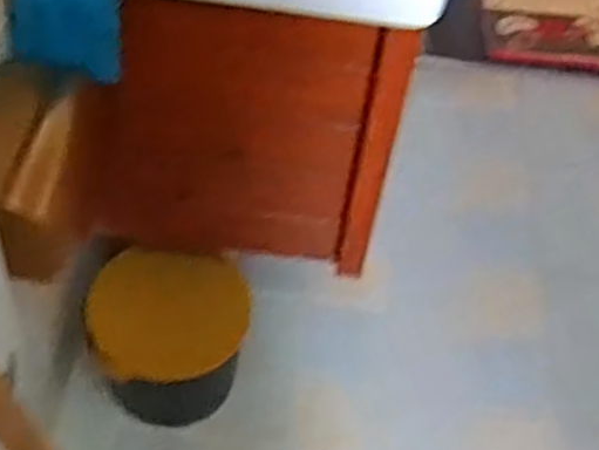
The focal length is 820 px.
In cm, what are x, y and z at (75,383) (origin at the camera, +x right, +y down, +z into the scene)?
(-35.9, 25.2, 131.3)

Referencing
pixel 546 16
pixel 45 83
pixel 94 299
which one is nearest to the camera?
pixel 45 83

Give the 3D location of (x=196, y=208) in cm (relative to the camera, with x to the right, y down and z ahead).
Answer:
(-14.7, -2.5, 115.6)

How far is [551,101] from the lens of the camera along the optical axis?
1.838 m

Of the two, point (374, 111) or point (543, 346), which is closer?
point (374, 111)

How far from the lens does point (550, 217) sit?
174.8 centimetres

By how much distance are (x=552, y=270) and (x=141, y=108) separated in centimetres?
101.2

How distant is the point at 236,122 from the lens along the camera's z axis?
1.053m

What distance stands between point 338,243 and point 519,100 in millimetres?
825

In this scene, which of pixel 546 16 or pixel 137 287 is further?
pixel 546 16

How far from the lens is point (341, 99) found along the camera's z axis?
3.306 ft

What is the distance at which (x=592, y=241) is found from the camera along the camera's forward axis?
1.735 meters

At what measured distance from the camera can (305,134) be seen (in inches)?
41.84

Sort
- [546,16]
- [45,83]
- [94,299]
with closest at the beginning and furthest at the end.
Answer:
[45,83] < [94,299] < [546,16]

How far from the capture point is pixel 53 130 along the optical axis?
858mm

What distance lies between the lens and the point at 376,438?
4.620ft

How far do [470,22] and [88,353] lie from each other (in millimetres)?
1276

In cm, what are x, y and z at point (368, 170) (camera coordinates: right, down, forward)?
(8.8, -7.3, 108.3)

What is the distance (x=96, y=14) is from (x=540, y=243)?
3.737 ft

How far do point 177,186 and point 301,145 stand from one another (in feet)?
0.606

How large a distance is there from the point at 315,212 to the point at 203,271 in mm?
220

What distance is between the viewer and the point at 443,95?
1782 mm

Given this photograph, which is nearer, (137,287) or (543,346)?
(137,287)
